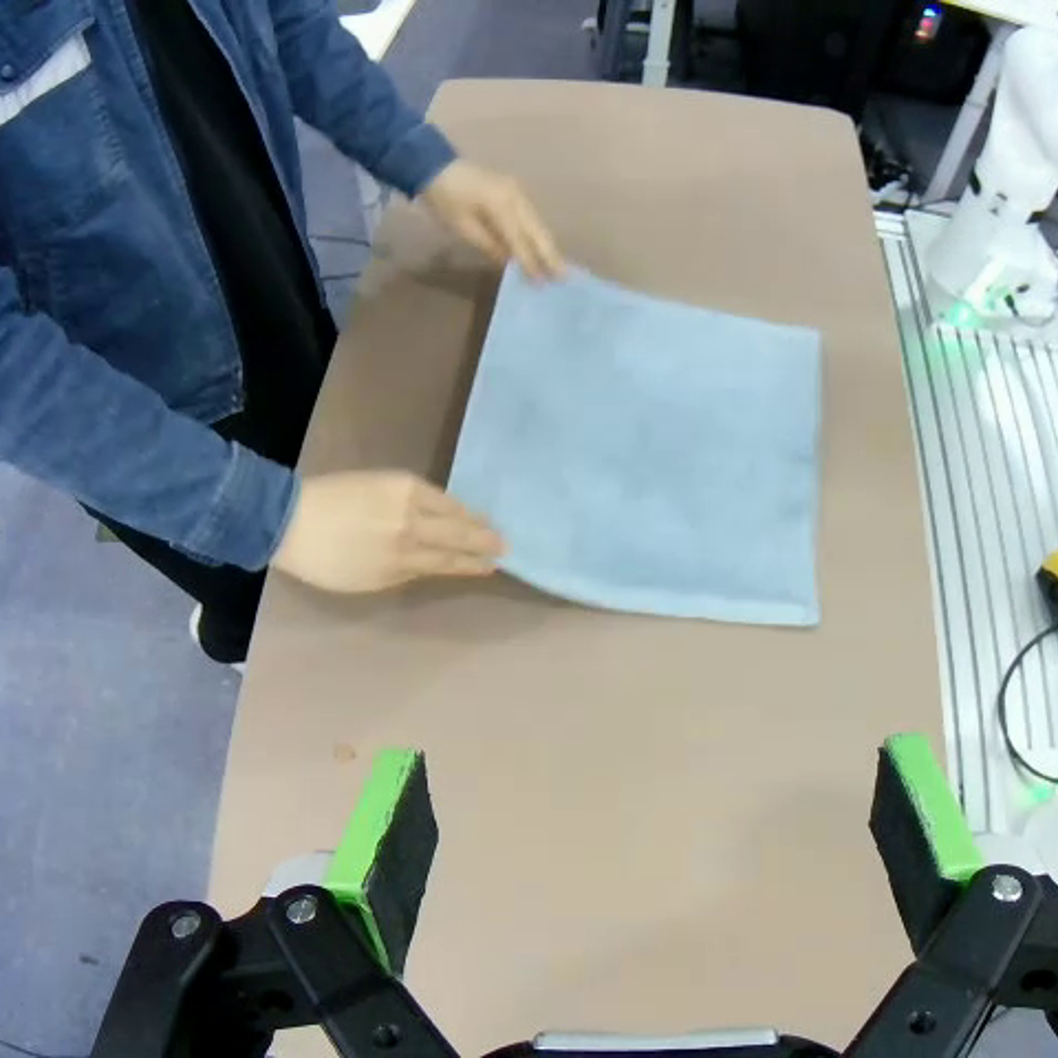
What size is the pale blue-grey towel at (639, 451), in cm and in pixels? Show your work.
Real span ≈ 33.1 cm
Edges: (469, 409), (815, 496)
Span in the image = √((815 − 469)² + (496 − 409)²) = 357 px
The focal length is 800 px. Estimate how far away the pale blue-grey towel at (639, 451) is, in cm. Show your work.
Distance = focal length × real span / span in the image = 800 × 33.1 / 357 = 74.2 cm
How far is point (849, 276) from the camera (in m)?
0.88
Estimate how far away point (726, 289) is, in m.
0.85
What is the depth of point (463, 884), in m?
0.56
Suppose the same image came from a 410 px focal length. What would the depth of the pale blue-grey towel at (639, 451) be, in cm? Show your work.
Distance = focal length × real span / span in the image = 410 × 33.1 / 357 = 38.0 cm
